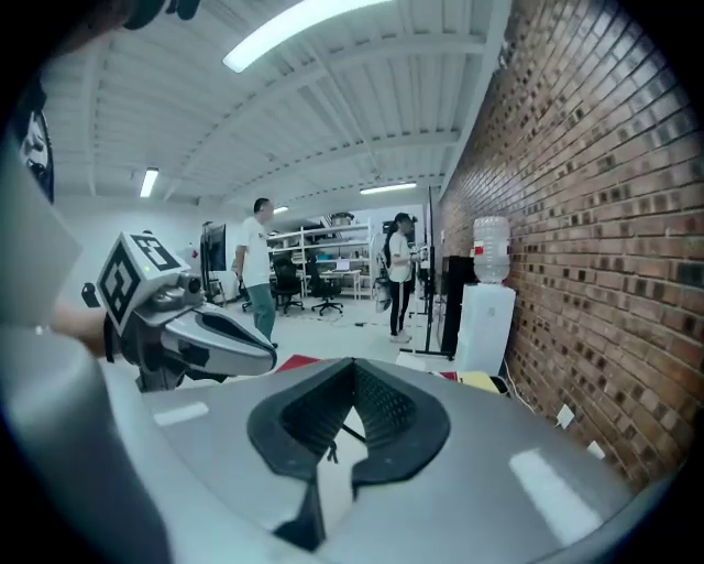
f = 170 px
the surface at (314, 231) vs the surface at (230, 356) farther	The surface at (314, 231)
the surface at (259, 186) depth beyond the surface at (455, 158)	1.03 meters
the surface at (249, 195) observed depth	3.57 meters
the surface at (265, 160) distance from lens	2.36 meters
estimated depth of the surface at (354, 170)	3.01 meters
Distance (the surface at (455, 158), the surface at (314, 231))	3.48 meters
